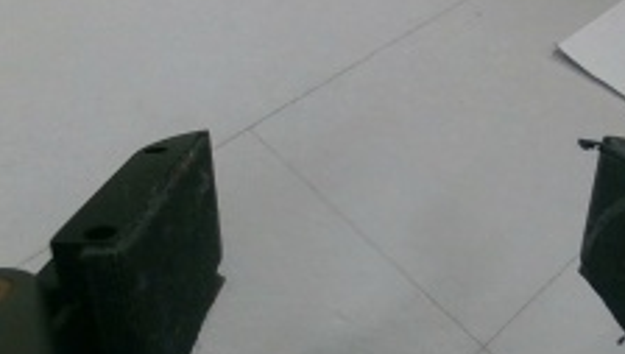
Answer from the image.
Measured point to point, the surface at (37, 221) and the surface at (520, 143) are 13.6 centimetres apart.
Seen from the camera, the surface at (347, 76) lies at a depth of 19.7 centimetres.
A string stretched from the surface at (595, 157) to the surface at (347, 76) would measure 8.0 centimetres.
